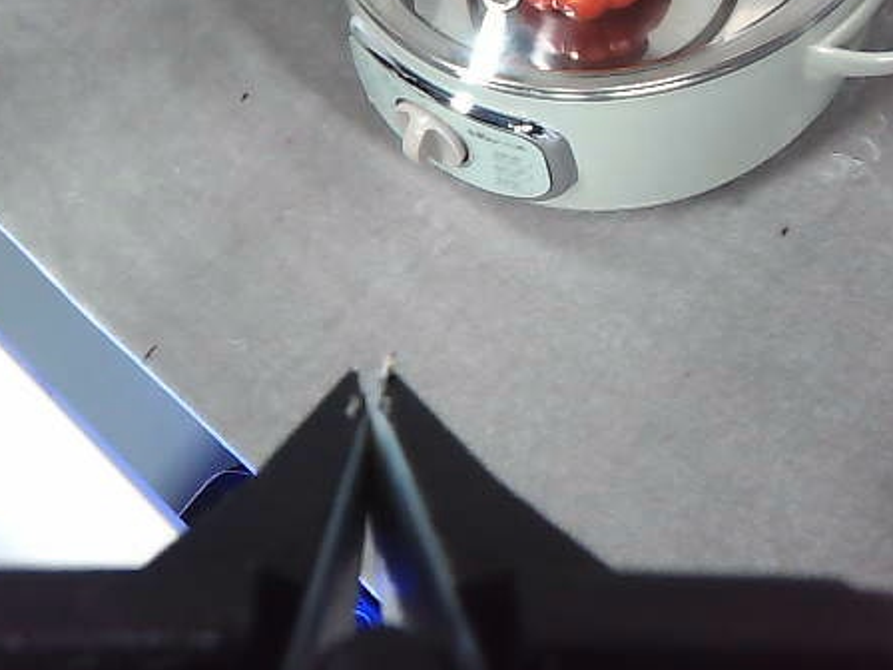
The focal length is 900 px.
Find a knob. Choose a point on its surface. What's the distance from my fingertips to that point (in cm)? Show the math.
Where the fingertips would meet: pixel (369, 394), depth ≈ 13.4 cm
Knob: pixel (427, 134), depth ≈ 38.8 cm
Forward = object depth − fingertip depth = 38.8 − 13.4 = 25.4 cm
Right of the fingertips ≈ 2.5 cm
Down from the fingertips ≈ -6.3 cm
Total distance = √(forward² + right² + down²) = √(25.4² + 2.5² + (-6.3)²) = 26.3 cm
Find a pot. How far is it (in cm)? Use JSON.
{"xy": [644, 104], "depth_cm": 33.6}
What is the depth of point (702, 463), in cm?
40.5
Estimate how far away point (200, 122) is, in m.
0.532
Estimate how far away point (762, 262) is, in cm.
43.1
